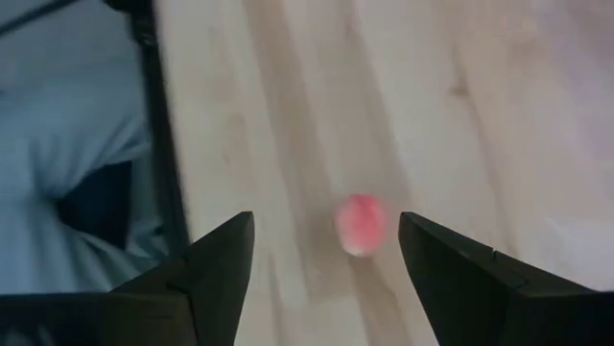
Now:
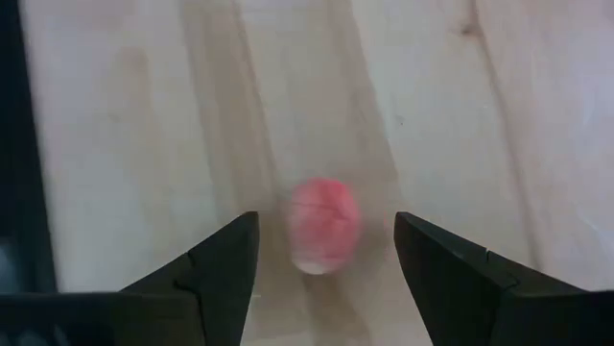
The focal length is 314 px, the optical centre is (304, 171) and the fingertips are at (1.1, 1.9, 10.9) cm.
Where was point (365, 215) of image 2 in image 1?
[389, 217]
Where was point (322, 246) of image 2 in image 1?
[361, 236]
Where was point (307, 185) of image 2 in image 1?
[349, 198]
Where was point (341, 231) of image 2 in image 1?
[372, 227]
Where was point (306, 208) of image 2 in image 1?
[349, 213]
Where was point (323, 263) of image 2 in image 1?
[361, 247]
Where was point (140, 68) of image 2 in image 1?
[240, 122]
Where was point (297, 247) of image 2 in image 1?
[345, 238]
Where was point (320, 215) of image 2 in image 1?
[359, 217]
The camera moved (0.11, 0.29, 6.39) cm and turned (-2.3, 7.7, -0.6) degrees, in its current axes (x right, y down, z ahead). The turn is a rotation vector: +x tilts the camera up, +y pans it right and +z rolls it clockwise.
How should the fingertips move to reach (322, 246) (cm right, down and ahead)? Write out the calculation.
In image 1: (361, 236)
Lens distortion: small
With the camera's turn undone = (361, 236) rotated by (2.3, -7.7, 0.6) degrees = (317, 222)
Shift in y = 222 - 246 = -24 px
Pixels from centre = 222 - 171 = 51 px
Depth = (focal length · move down - pixels from centre · move ahead) / shift = (314 · 0.29 - 51 · 6.39) / (-24) = (91.06 - 325.89) / (-24) = -234.83 / (-24) = 9.8 cm
Right of the camera = (x - centre x) · depth / focal length = (322 - 304) · 9.8 / 314 = 0.6 cm
Down from the camera = (y - centre y) · depth / focal length = (246 - 171) · 9.8 / 314 = 2.3 cm
Offset = (right, down, depth) - fingertips = (0.6, 2.3, 9.8) - (1.1, 1.9, 10.9) = (-0.5, 0.4, -1.1) cm
Would closing now pinch that exact spot? yes
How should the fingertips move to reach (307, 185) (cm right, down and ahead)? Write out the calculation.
In image 1: (349, 198)
Lens distortion: small
With the camera's turn undone = (349, 198) rotated by (2.3, -7.7, 0.6) degrees = (306, 185)
Shift in x = 306 - 307 = -1 px, too small to triangulate
Depth by eye ≈ 10.8 cm
Right of the camera = (x - centre x) · depth / focal length = (307 - 304) · 10.8 / 314 = 0.1 cm
Down from the camera = (y - centre y) · depth / focal length = (185 - 171) · 10.8 / 314 = 0.5 cm
Offset = (right, down, depth) - fingertips = (0.1, 0.5, 10.8) - (1.1, 1.9, 10.9) = (-1.0, -1.4, -0.1) cm
Would closing now pinch that exact spot? maybe
